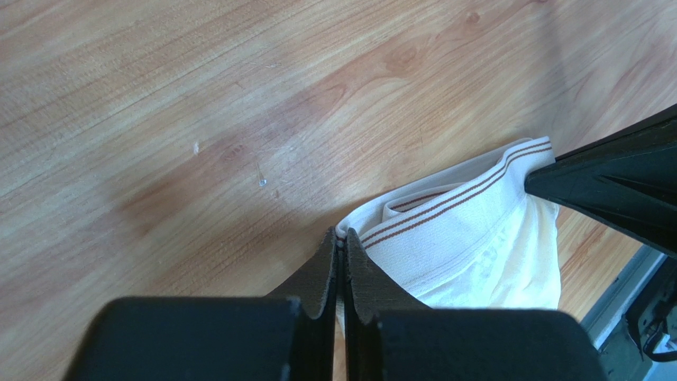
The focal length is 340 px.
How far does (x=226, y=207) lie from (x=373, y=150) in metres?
0.069

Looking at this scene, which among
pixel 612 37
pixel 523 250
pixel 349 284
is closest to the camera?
pixel 349 284

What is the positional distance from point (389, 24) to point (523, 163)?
0.370ft

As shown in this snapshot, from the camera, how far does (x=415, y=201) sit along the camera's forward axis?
171 millimetres

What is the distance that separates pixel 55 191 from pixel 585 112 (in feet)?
0.961

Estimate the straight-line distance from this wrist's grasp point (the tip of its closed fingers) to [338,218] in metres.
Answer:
0.010

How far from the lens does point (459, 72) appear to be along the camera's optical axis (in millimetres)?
174

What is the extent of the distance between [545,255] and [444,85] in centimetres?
13.0

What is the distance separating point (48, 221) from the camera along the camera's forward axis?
0.105m

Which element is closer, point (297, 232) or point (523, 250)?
point (297, 232)

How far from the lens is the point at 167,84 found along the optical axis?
0.374 ft

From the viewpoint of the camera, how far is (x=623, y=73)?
0.818 feet

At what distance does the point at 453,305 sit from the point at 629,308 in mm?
263

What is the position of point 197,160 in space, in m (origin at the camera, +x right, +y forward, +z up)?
(-0.052, 0.122, 0.012)

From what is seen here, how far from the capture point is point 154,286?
123mm

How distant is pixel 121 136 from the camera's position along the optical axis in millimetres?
110

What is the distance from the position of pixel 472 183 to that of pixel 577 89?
0.120 metres

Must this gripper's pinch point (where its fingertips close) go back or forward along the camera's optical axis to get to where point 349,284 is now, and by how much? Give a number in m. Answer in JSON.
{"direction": "back", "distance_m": 0.060}

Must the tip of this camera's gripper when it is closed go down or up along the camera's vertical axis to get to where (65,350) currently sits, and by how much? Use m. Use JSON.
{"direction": "down", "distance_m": 0.033}

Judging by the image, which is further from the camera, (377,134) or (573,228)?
(573,228)

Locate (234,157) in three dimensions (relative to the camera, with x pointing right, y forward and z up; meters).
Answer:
(-0.041, 0.128, 0.013)

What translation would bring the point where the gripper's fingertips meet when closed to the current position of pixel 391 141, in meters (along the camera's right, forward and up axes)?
(0.023, 0.012, 0.043)

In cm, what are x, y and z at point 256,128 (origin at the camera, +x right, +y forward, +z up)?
(-3.3, 13.0, 2.5)

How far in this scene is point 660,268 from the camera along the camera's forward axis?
0.338 meters

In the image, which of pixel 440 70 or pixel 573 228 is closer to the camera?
pixel 440 70

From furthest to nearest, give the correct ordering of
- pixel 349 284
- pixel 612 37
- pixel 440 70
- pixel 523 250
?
pixel 612 37, pixel 523 250, pixel 440 70, pixel 349 284

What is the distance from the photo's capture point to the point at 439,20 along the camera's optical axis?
16.2 cm
